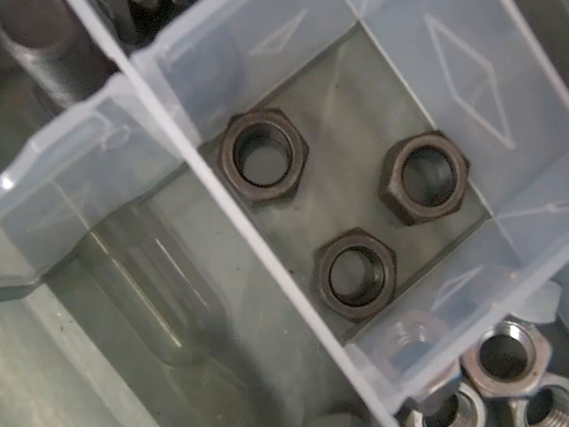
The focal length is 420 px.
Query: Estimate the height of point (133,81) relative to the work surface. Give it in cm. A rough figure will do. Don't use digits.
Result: six centimetres
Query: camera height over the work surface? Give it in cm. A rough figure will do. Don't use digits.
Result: thirteen centimetres
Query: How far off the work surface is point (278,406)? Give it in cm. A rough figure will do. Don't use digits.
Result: zero centimetres
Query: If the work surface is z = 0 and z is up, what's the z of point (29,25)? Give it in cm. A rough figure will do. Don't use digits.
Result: four centimetres
